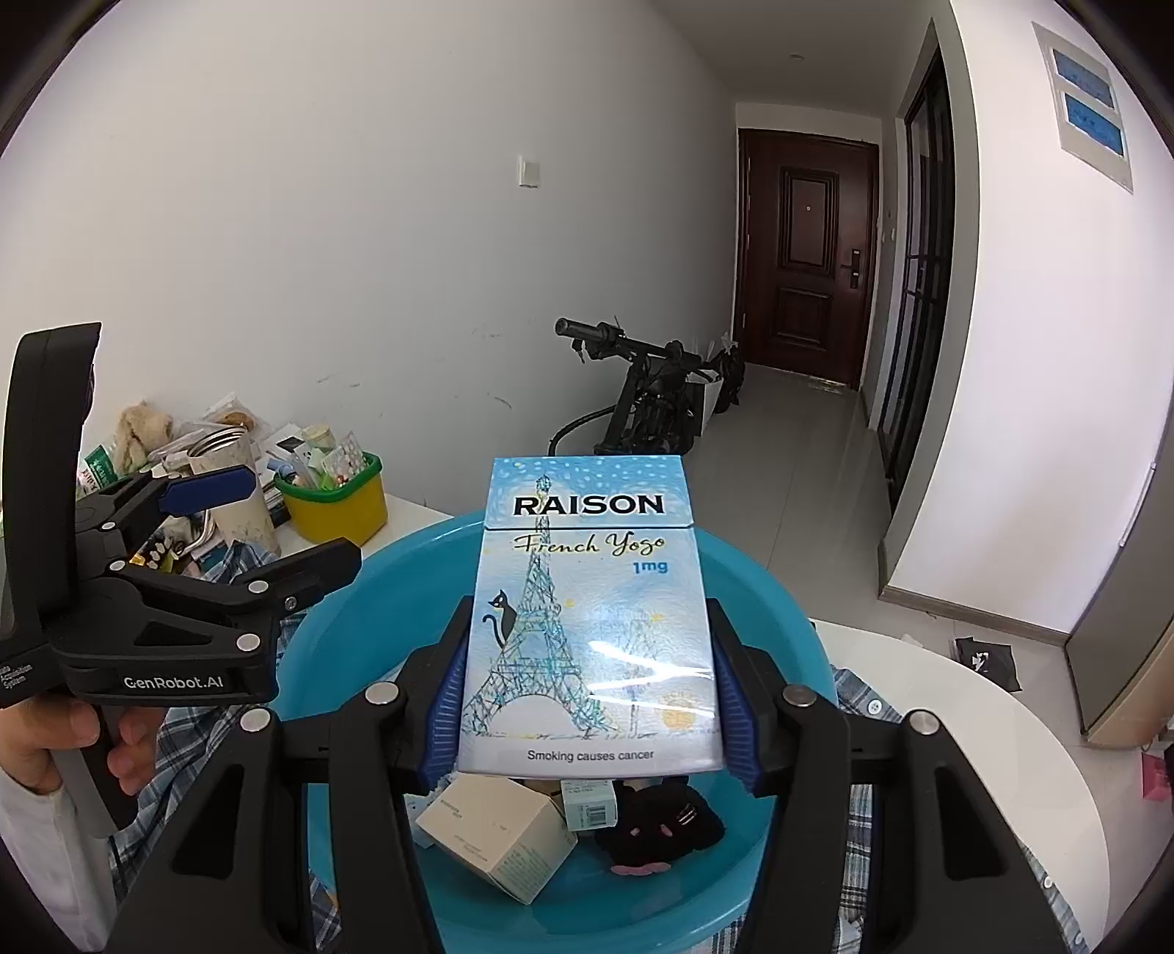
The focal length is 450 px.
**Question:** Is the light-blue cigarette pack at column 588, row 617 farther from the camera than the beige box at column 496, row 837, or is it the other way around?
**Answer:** The beige box.

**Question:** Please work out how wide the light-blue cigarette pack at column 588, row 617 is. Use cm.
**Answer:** Around 5.4 centimetres.

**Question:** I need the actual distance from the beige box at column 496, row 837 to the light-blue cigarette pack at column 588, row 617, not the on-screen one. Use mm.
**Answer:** Around 168 millimetres.

